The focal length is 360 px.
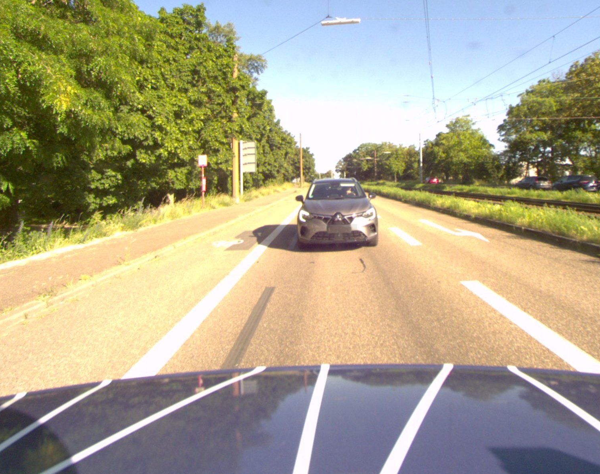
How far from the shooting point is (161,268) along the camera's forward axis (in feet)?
25.8

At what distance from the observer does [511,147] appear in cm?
4745

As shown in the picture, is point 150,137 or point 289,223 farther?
point 289,223

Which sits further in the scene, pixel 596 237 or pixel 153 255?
pixel 153 255

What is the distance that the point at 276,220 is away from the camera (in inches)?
623

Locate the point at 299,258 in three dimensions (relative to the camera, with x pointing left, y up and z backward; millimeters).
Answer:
(-27, -427, -8011)

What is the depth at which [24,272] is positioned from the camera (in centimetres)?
767

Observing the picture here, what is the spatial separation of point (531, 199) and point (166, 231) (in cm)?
2084

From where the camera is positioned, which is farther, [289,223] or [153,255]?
[289,223]

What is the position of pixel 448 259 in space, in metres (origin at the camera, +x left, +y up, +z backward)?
(-2.97, -0.43, -7.19)

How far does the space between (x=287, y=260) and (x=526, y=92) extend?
43.3 meters

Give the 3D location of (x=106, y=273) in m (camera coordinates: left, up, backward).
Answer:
(3.56, -0.62, -7.24)

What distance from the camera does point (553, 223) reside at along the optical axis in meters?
8.11

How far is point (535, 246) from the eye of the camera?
8.01 metres

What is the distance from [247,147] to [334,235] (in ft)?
79.6

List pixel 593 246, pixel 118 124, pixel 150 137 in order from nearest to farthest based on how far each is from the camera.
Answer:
pixel 593 246 → pixel 118 124 → pixel 150 137

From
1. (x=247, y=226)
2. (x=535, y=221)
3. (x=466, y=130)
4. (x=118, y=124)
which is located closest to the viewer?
(x=118, y=124)

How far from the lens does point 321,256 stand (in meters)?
8.21

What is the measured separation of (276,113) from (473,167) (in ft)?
123

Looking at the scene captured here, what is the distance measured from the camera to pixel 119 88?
695cm

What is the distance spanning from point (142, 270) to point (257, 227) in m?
6.33

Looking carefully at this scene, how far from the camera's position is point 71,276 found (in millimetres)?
7253

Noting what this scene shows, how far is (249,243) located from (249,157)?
2126cm
